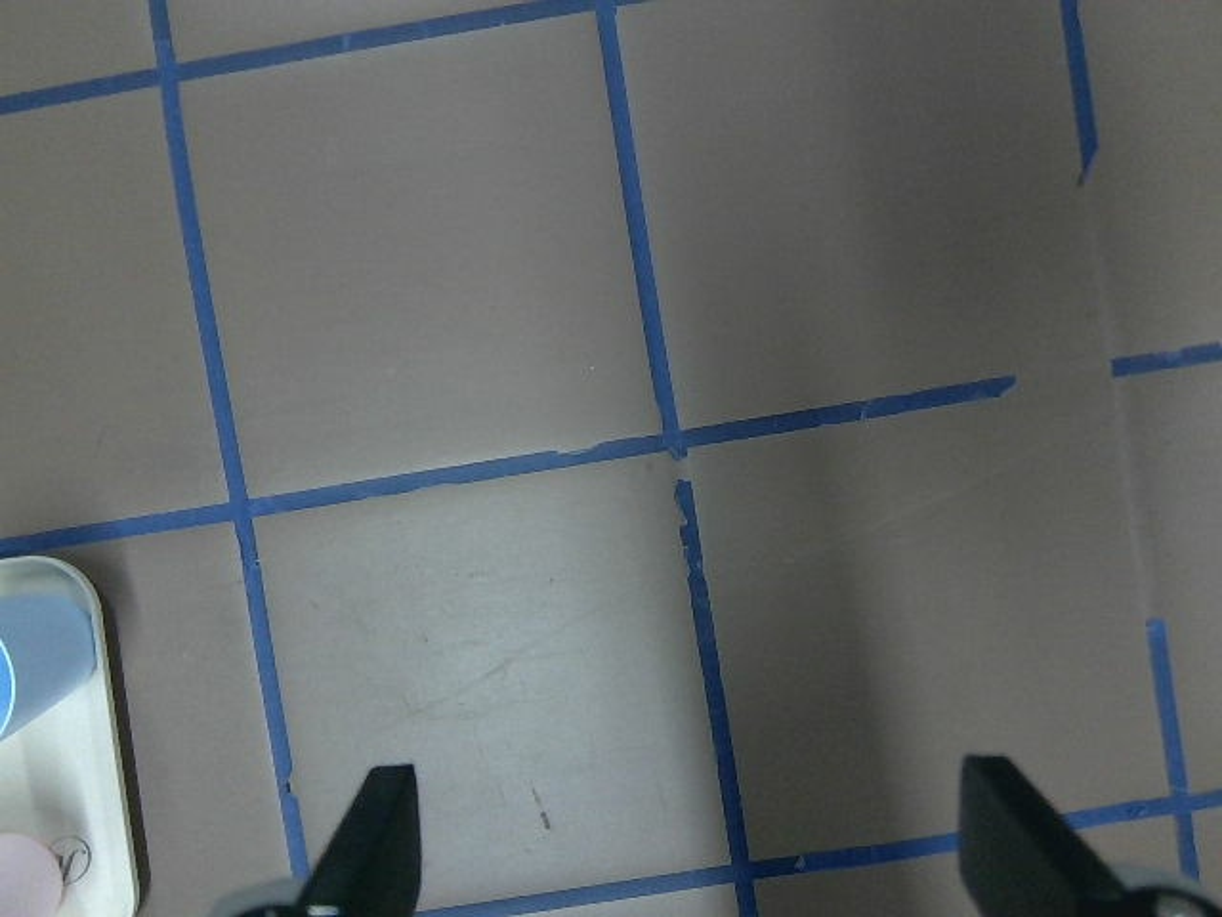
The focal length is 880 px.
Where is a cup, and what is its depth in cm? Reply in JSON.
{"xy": [48, 654], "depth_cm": 44.0}
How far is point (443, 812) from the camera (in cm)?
48.3
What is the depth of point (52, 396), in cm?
48.1
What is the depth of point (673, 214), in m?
0.472
